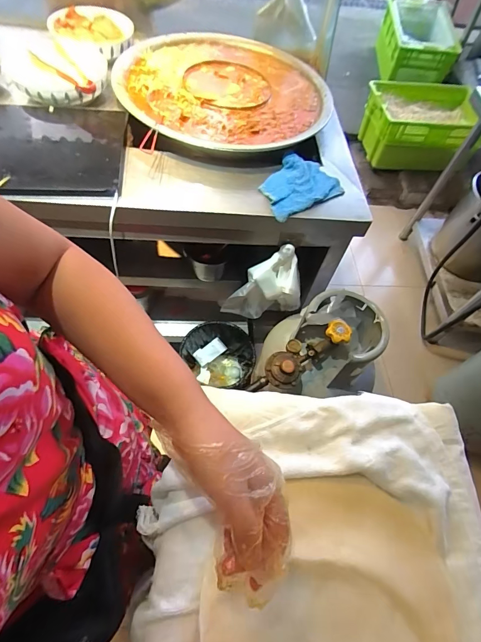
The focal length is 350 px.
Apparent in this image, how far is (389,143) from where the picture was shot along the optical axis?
2.030 metres

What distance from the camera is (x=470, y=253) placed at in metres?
1.578

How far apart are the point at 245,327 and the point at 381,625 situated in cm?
101.9

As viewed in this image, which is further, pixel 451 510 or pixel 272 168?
pixel 272 168

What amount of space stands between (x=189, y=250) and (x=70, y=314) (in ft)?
2.640

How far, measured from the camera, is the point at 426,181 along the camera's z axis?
6.648ft

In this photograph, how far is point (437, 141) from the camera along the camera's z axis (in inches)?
76.81

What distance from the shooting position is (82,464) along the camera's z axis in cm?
34.4

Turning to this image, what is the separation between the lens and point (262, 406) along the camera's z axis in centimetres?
43.2

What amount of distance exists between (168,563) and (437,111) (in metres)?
2.612

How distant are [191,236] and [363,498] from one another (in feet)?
2.090

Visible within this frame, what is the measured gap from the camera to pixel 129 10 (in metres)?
1.242

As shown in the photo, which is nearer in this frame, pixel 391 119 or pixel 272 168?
pixel 272 168

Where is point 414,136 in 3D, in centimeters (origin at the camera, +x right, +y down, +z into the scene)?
(99.5, -105.8, 196.0)

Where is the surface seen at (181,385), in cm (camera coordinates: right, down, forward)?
(-4.9, 5.4, 29.6)

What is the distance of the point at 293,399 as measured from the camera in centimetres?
44.4

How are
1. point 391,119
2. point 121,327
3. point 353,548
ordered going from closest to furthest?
point 121,327 < point 353,548 < point 391,119

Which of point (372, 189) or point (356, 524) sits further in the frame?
point (372, 189)

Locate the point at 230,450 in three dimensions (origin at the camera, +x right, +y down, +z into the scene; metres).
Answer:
(-0.008, 0.098, 0.269)

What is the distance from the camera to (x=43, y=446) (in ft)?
0.875

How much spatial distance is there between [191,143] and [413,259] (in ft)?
5.027

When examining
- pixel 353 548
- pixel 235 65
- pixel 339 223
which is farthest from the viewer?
pixel 235 65

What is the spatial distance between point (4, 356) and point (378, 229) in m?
2.113
